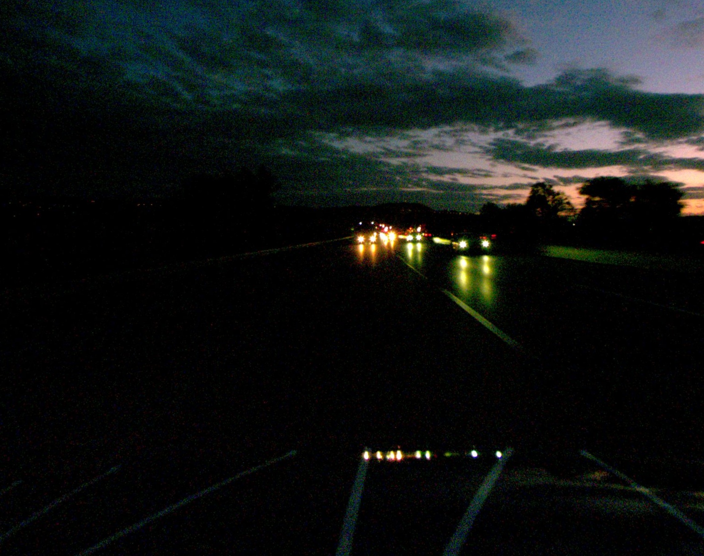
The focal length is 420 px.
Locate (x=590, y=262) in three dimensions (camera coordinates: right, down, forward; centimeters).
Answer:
(1068, -71, 1826)

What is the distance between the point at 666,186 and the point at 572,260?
36007 mm

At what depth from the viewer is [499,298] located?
10.1 m

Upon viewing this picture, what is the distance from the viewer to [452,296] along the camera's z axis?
10.5 meters

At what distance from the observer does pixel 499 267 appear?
18.1 meters

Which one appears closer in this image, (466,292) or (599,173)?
(466,292)

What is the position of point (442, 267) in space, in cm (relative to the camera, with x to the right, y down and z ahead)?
(417, -49, 1894)

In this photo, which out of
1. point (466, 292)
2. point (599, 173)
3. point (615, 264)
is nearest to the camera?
point (466, 292)

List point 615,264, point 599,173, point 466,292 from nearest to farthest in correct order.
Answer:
1. point 466,292
2. point 615,264
3. point 599,173

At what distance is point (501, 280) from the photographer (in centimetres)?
1345

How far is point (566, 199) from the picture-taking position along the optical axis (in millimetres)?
70422

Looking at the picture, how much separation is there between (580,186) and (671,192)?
1472 cm

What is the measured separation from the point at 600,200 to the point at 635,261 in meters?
47.7

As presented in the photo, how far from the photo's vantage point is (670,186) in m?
44.2

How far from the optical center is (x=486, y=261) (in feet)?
70.5

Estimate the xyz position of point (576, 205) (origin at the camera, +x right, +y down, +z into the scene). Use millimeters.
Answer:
(39111, -12581, 70501)

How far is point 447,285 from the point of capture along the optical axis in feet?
41.8

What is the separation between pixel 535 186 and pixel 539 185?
1.70m

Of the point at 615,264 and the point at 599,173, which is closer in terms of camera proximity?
the point at 615,264

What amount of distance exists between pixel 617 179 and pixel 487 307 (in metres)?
57.6

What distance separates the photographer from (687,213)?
146ft

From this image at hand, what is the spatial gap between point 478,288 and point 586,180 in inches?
2207
